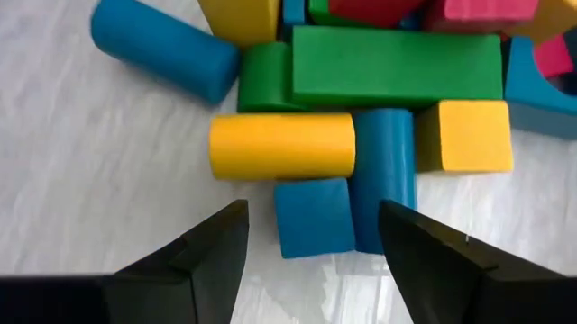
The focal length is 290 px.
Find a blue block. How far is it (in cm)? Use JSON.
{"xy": [139, 35], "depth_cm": 12.5}
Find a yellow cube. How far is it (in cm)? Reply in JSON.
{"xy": [462, 129], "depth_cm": 12.2}
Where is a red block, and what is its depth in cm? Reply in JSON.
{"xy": [455, 16], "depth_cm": 10.2}
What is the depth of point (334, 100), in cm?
12.4
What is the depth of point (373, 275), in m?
0.145
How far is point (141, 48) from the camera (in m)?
0.126
